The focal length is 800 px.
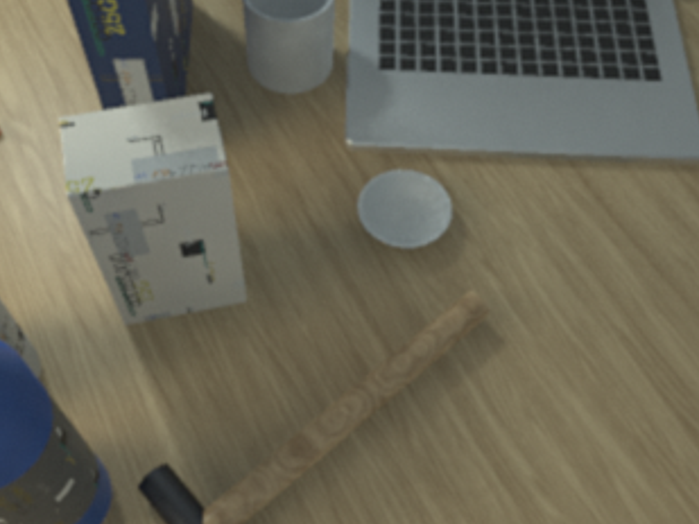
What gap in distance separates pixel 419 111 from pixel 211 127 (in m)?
0.277

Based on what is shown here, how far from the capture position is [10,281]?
0.643 metres

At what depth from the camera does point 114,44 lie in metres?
0.598

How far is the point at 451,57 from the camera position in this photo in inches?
30.54

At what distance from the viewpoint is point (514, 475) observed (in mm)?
579

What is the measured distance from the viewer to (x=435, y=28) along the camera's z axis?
795mm

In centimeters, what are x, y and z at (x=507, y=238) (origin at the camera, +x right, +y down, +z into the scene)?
(13.3, -1.9, 68.6)

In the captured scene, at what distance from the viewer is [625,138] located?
73.3cm

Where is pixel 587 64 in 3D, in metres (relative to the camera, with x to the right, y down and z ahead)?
(0.222, -0.184, 0.779)

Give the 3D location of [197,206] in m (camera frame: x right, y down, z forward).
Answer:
(-0.099, -0.035, 0.521)

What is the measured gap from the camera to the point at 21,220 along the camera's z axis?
2.211 feet

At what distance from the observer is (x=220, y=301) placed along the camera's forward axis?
63.2cm

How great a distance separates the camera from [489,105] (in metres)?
0.747
